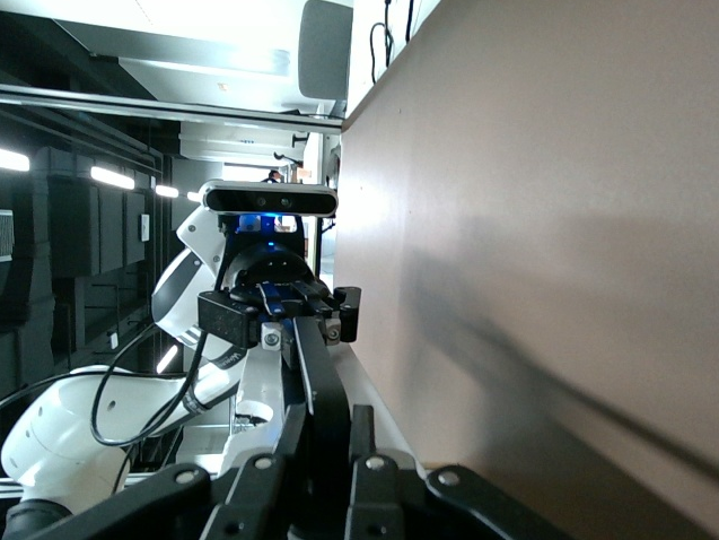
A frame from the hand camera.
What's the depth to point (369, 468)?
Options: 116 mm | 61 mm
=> 116 mm
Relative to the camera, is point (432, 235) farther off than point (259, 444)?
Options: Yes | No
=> Yes
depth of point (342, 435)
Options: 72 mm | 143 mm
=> 143 mm
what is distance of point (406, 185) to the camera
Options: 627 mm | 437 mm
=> 627 mm
